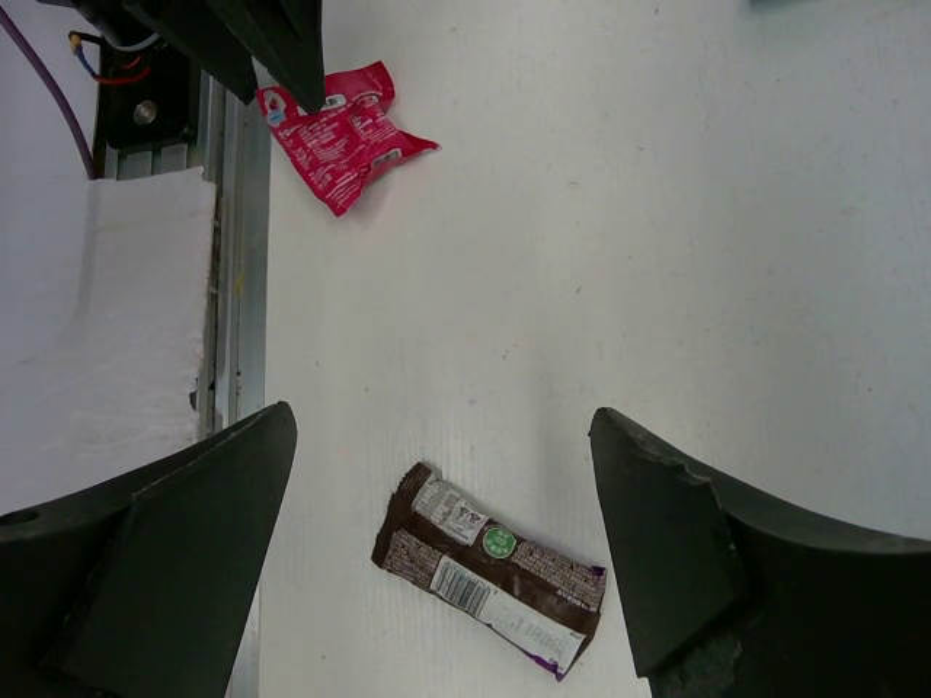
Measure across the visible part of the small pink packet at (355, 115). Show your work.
True size ≈ 8.3 cm
Edge pixels: (290, 159), (393, 90)
Size in pixels = √((393 - 290)² + (159 - 90)²) = 124 px
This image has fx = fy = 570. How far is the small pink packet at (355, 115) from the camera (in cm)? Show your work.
Distance from the camera = focal length × true size / size in pixels = 570 × 8.3 / 124 = 38.2 cm
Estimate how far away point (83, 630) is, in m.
0.068
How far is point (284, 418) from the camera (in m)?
0.143
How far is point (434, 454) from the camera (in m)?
0.330
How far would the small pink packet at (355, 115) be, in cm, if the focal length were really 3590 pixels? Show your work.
Distance from the camera = focal length × true size / size in pixels = 3590 × 8.3 / 124 = 240.3 cm
